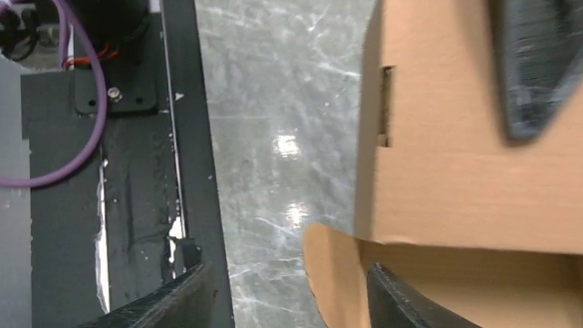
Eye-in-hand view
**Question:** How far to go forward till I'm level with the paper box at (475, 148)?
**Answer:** approximately 3.1 cm

